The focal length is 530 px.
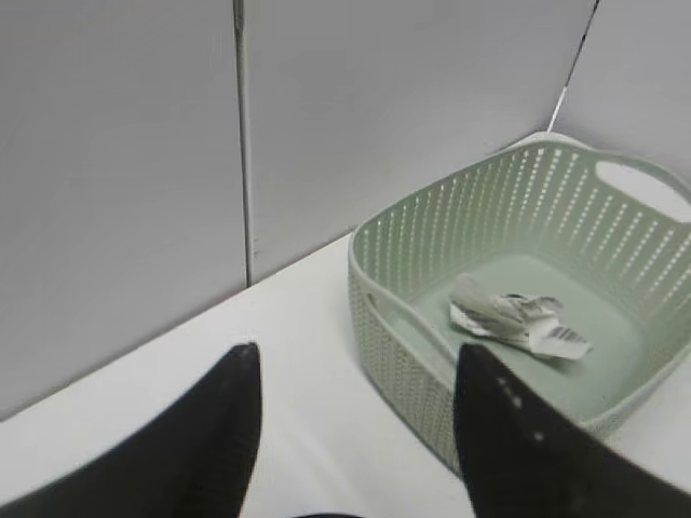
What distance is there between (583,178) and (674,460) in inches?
7.21

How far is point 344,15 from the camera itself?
0.305 m

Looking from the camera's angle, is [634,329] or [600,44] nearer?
[634,329]

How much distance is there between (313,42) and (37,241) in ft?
0.576

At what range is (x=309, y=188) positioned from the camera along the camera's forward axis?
1.213 feet

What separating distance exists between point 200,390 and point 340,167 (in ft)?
0.978

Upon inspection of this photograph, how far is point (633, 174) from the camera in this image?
14.43 inches

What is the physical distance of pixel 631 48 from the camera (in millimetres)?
507

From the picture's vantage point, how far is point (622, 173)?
36.3 centimetres

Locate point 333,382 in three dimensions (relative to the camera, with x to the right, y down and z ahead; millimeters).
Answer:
(-8, 86, 320)

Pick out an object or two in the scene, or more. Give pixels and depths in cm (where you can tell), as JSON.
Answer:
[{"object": "basket", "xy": [431, 324]}, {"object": "waste paper", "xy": [517, 319], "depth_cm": 32.4}, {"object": "grey wall panels", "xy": [130, 161], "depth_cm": 26.1}]

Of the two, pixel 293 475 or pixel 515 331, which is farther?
pixel 515 331

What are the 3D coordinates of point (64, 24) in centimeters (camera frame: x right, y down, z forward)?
(-10.9, -8.4, 20.8)

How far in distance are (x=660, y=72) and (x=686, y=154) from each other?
8.0 centimetres

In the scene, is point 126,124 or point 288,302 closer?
point 126,124

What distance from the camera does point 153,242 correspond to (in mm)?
299

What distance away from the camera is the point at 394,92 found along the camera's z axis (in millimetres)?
378

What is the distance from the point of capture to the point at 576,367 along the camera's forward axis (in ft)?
1.119
